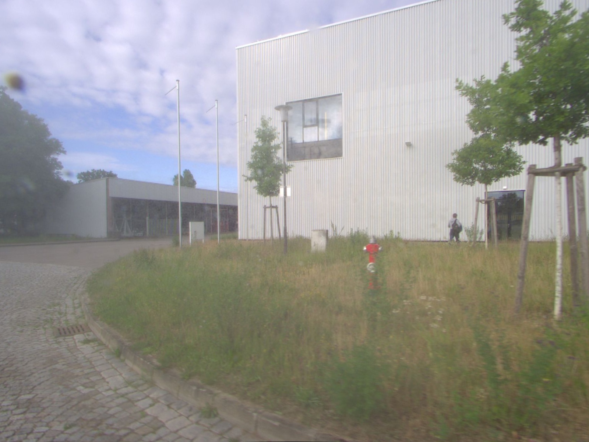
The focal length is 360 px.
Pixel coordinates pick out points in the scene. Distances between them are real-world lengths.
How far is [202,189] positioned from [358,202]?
27.5 metres

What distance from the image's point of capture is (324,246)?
43.9 ft

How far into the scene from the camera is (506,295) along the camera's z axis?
6244 mm

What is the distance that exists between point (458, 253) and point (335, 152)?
48.9 ft

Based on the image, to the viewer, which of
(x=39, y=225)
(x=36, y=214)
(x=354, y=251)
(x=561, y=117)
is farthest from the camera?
(x=39, y=225)

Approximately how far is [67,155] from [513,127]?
46177 millimetres

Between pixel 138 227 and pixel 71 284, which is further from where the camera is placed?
pixel 138 227

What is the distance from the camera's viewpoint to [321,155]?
83.7ft

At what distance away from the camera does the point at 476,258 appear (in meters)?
9.76

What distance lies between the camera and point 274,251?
1498 cm

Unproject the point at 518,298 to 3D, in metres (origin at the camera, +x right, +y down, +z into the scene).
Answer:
(3.77, 1.26, 6.12)

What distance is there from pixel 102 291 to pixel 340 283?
16.8 ft

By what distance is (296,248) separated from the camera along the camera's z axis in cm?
1453

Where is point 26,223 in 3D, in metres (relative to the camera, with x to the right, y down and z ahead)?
(-29.29, 0.25, 39.06)

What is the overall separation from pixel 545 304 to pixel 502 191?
17.4 m

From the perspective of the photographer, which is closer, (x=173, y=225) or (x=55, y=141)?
(x=55, y=141)

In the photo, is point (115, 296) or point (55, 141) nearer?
point (115, 296)

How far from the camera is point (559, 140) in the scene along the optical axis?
16.5ft

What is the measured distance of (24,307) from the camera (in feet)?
23.5

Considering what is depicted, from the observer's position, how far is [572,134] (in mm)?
5557

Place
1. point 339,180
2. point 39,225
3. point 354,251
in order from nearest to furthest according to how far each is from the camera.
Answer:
point 354,251 < point 339,180 < point 39,225

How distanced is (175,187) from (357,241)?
32.5 metres

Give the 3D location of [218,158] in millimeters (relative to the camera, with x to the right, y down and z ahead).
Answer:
(-4387, -3436, 20690)
